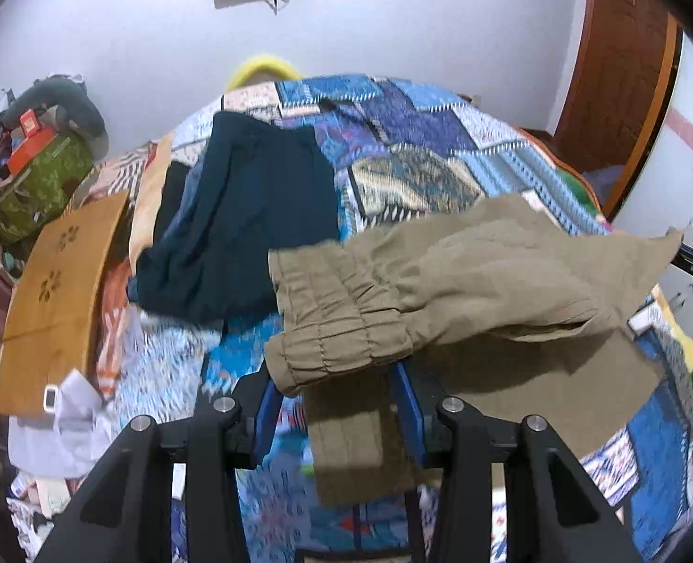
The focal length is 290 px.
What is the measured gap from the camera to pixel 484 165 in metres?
0.474

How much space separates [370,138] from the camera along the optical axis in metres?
0.523

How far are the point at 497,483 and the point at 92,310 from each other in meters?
0.543

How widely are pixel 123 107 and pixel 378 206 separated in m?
1.502

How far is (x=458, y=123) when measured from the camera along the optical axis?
0.534 metres

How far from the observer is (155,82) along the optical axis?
0.906m

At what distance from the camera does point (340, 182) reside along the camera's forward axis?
0.383 meters

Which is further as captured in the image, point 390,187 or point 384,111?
point 384,111

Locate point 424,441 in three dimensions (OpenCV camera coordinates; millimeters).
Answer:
(20, 41, 65)

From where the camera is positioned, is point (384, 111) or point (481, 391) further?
point (384, 111)

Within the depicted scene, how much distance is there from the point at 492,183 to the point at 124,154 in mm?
1034

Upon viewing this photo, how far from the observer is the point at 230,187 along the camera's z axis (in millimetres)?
355

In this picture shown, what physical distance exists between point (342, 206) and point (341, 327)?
0.268m

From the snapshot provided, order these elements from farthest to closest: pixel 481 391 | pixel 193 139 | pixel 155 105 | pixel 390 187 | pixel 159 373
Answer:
1. pixel 155 105
2. pixel 193 139
3. pixel 390 187
4. pixel 159 373
5. pixel 481 391

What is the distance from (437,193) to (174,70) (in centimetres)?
138.2

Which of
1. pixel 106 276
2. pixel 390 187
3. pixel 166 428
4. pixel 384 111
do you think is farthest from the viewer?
pixel 384 111

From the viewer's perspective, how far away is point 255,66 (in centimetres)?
103.9

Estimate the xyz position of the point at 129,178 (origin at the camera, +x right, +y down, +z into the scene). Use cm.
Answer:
(-60.3, -28.7, 60.2)

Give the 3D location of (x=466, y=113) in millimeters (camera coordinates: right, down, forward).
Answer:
(277, -379, 539)

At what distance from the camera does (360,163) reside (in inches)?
15.54

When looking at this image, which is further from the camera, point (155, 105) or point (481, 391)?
point (155, 105)

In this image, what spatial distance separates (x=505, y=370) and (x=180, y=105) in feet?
5.208

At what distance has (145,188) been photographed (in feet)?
1.546
